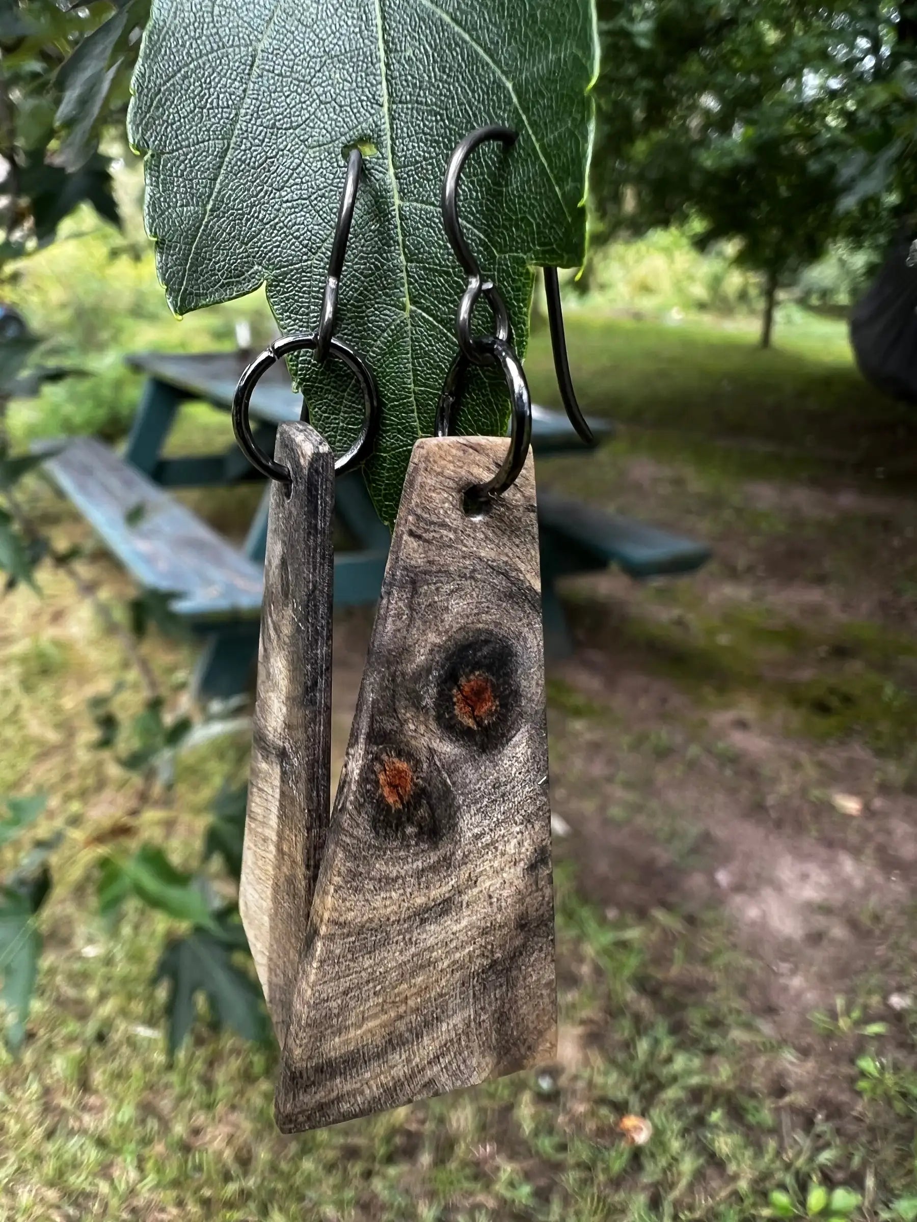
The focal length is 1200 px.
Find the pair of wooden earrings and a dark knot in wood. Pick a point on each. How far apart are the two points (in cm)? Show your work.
Pair of wooden earrings: pixel (417, 775), depth ≈ 8.1 cm
Dark knot in wood: pixel (407, 798), depth ≈ 8.2 cm
Difference across the image ≈ 0.2 cm
Depth difference = 8.2 - 8.1 = 0.1 cm
Distance = √(difference across the image² + depth difference²) = √(0.2² + 0.1²) = 0.2 cm
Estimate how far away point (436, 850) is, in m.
0.083
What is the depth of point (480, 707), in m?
0.083
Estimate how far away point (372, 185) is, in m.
0.075
